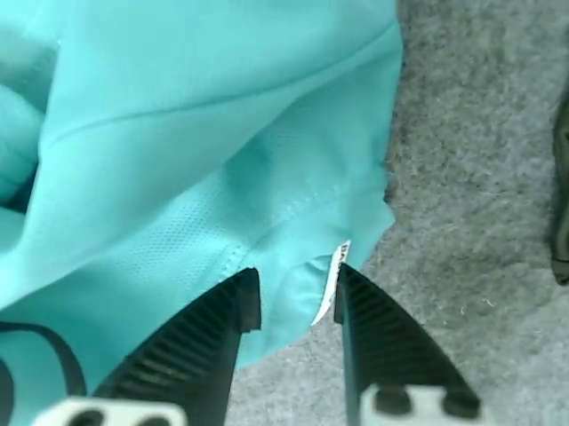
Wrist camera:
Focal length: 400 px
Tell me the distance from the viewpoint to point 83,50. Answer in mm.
75 mm

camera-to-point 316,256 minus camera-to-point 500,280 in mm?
-47 mm

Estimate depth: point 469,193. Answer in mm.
159 mm

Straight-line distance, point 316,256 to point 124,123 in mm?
79 mm

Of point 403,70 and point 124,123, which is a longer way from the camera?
point 403,70

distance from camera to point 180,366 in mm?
88 mm

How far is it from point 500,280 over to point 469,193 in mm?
51 mm

